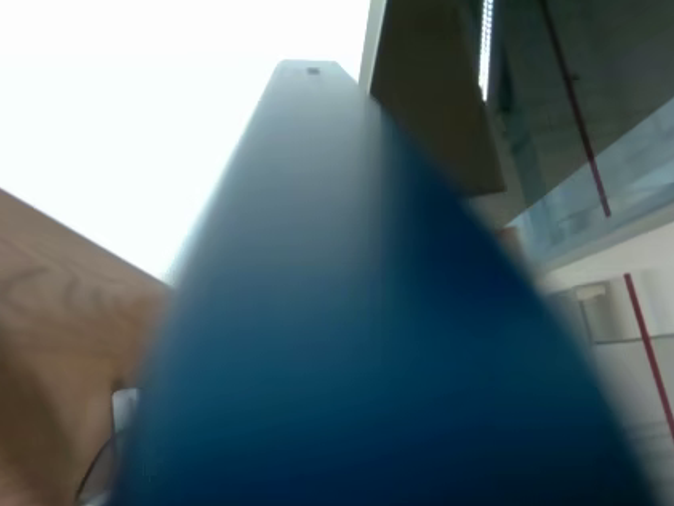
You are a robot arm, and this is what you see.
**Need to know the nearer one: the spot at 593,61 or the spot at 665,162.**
The spot at 665,162

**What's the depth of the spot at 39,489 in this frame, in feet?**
About 1.5 feet

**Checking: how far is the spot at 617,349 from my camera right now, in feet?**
About 10.6 feet

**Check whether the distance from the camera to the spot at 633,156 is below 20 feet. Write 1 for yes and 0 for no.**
1

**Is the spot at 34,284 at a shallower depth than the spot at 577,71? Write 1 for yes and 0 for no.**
1

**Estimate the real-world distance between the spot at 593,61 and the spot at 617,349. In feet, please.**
About 5.8 feet

